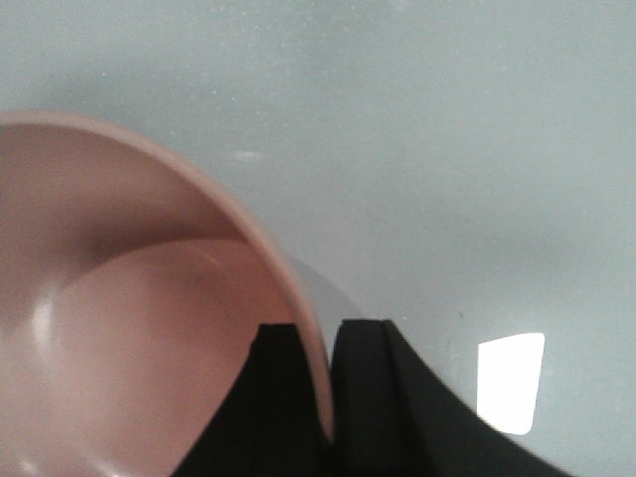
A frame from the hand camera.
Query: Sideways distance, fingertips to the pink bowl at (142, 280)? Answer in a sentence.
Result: To line the gripper up with the pink bowl, it needs to move 58 mm left.
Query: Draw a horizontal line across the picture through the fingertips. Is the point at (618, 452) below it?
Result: Yes.
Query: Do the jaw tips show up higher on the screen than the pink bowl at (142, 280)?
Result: No.
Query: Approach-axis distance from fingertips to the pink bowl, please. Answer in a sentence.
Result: To be level with the pink bowl, the gripper must still advance 42 mm.
